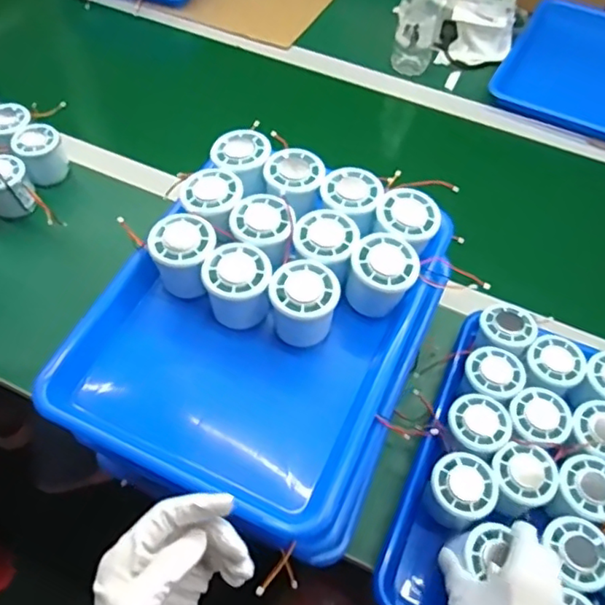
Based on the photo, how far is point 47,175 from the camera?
0.77m

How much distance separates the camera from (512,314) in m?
0.61

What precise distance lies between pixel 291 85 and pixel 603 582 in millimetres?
941

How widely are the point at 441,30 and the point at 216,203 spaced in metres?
0.64

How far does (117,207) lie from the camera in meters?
0.81

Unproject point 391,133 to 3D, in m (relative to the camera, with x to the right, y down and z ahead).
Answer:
(0.162, -0.309, 1.073)

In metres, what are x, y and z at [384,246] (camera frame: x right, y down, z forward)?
(0.070, -0.048, 0.501)

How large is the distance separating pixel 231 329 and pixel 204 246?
0.08 metres

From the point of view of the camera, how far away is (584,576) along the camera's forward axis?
47.3cm

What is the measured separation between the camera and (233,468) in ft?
1.52

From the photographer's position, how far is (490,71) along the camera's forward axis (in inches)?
37.27

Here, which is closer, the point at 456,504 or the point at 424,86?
the point at 456,504

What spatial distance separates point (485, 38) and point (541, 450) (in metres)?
0.71

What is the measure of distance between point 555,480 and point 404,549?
0.484 feet

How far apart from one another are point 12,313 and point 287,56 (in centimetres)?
59.2

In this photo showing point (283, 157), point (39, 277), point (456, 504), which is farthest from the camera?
point (39, 277)

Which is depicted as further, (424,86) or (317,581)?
(424,86)

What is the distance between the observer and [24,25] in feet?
3.84

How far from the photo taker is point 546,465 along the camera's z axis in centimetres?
52.5

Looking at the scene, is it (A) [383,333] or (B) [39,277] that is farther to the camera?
(B) [39,277]

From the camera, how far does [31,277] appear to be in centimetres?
73.9

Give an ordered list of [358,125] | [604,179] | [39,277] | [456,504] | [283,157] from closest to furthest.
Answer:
[456,504], [283,157], [39,277], [604,179], [358,125]

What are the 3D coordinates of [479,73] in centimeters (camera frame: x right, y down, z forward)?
(28.6, -36.9, 94.4)
